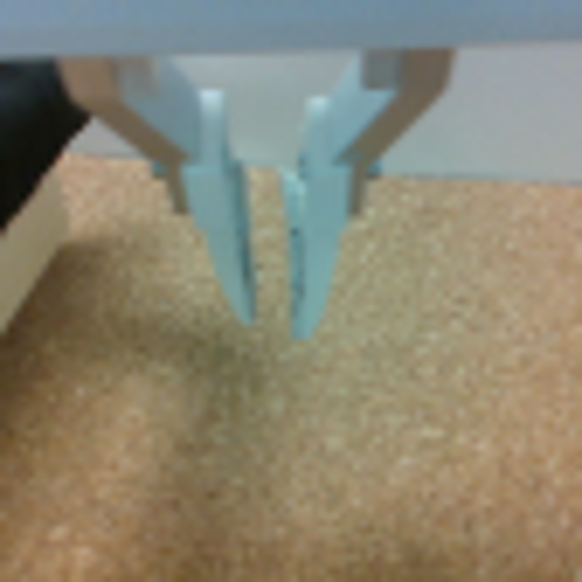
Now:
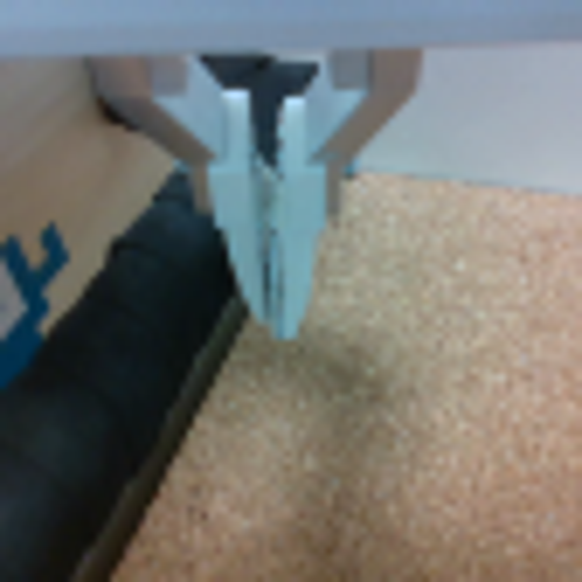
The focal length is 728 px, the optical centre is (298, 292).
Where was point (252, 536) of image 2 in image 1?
out of view
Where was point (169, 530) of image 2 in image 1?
out of view
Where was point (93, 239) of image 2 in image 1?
out of view
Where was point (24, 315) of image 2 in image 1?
out of view
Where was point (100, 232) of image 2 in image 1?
out of view
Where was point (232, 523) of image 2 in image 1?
out of view
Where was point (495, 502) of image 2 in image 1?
out of view
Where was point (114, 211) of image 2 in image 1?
out of view
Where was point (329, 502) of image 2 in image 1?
out of view
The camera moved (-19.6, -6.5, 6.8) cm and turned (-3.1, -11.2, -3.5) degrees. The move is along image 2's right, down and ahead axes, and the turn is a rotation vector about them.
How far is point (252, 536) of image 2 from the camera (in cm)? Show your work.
In image 1: out of view, so can't triangulate
Depth: about 28.9 cm
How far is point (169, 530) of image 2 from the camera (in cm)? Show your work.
In image 1: out of view, so can't triangulate
Depth: about 29.6 cm
